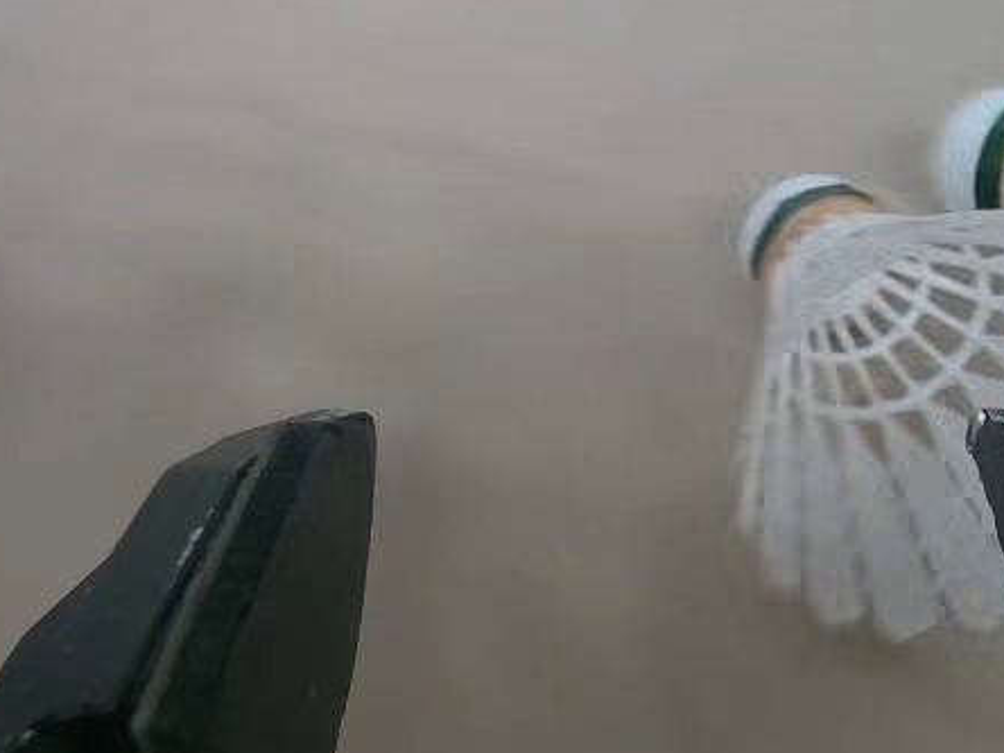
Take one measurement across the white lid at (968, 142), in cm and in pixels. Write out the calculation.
Physical size ≈ 2.5 cm
Edge pixels: (943, 199), (994, 88)
Size in the image = √((994 - 943)² + (199 - 88)²) = 122 px
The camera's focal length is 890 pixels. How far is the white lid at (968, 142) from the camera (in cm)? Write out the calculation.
Depth = focal length × physical size / size in the image = 890 × 2.5 / 122 = 18.2 cm
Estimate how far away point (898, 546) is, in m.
0.14
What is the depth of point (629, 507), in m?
0.15
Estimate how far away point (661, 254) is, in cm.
20.1
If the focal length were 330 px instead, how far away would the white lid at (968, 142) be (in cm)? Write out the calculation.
Depth = focal length × physical size / size in the image = 330 × 2.5 / 122 = 6.8 cm
